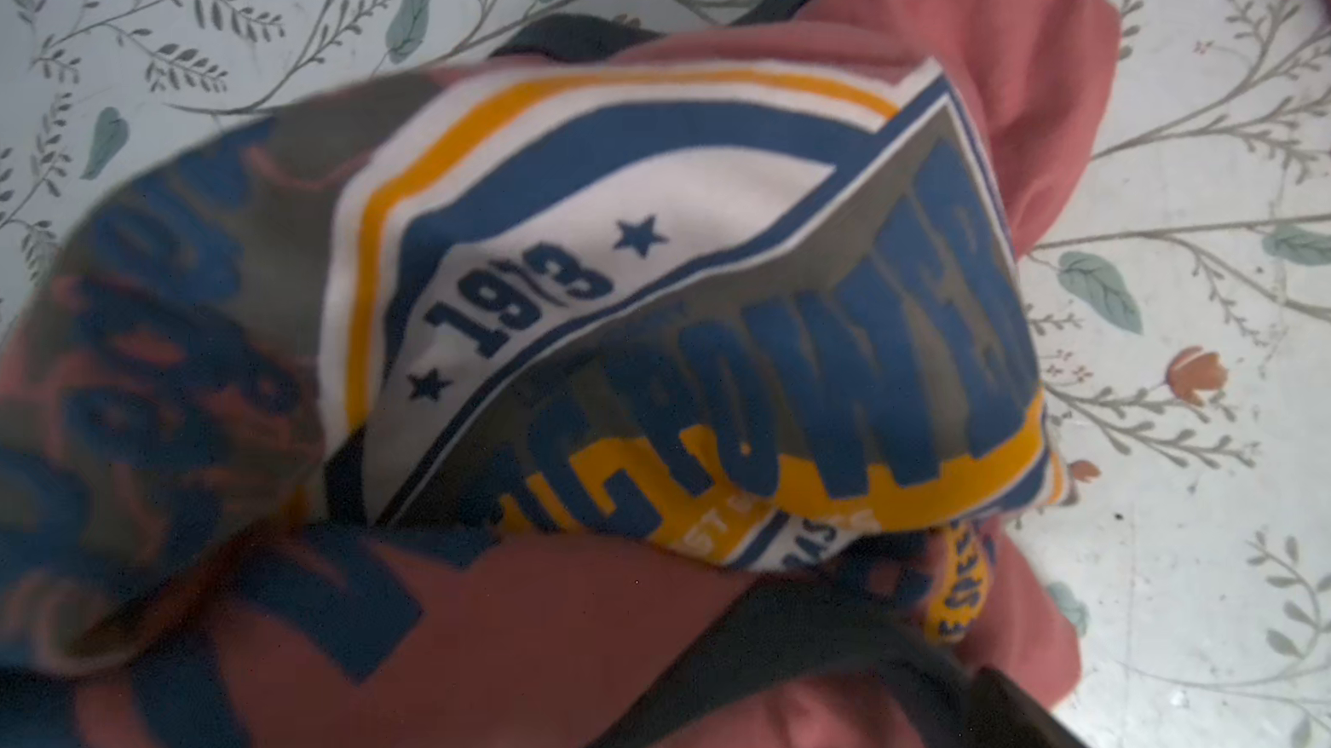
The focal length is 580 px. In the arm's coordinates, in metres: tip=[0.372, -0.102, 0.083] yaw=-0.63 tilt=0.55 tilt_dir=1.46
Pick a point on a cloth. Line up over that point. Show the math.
Cloth: at (504, 317)
Going straight down, the gripper lands at: (745, 572)
Gap right in the image ≈ -0.024 m
Gap up in the image ≈ 0.060 m
Image right, in the arm's axes = (cos(yaw), sin(yaw)) = (cos(-0.63), sin(-0.63)) = (0.808, -0.589)
Image up, in the arm's axes = (-sin(yaw), cos(yaw)) = (0.589, 0.808)
Move = gap right × image right + gap up × image up = -0.024 × (0.808, -0.589) + 0.060 × (0.589, 0.808) = (0.016, 0.063) m
Goal = tip + move = (0.372, -0.102) + (0.016, 0.063) = (0.388, -0.039) m
Distance to move = √(0.016² + 0.063²) = 0.065 m
Lined up before moving (within 0.02 m)? 0.065 ≥ 0.02, so no
